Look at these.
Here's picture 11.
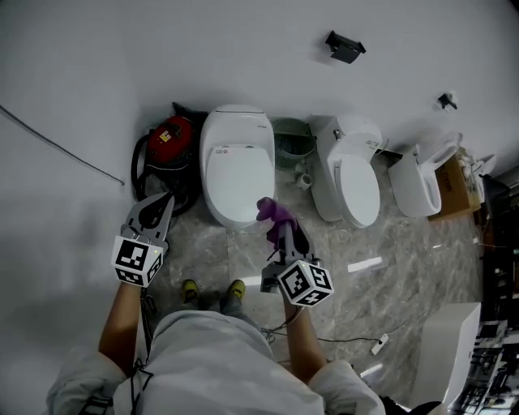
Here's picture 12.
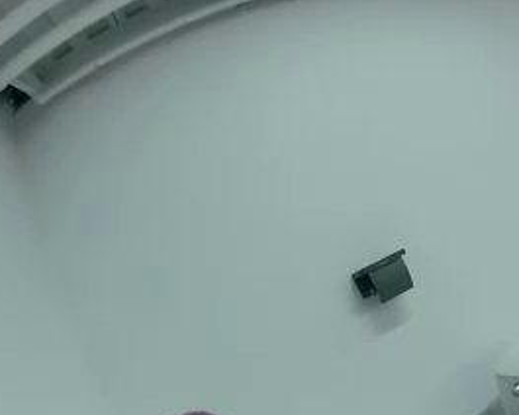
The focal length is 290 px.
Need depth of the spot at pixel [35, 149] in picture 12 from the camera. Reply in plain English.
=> Relative to the camera, the spot at pixel [35, 149] in picture 12 sits at a depth of 1.330 m.
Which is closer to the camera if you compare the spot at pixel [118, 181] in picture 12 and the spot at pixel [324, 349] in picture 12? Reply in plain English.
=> Comparing how far the spot at pixel [118, 181] in picture 12 and the spot at pixel [324, 349] in picture 12 are from the camera, the nearer is the spot at pixel [324, 349] in picture 12.
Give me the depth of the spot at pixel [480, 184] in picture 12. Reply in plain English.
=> The range from the camera to the spot at pixel [480, 184] in picture 12 is 1.154 m.
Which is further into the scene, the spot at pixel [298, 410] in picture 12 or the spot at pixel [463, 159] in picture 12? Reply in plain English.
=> Checking the spot at pixel [298, 410] in picture 12 against the spot at pixel [463, 159] in picture 12, the farther from the camera turns out to be the spot at pixel [463, 159] in picture 12.
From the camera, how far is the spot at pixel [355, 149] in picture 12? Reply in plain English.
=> The spot at pixel [355, 149] in picture 12 lies at roughly 1.215 m from the camera.
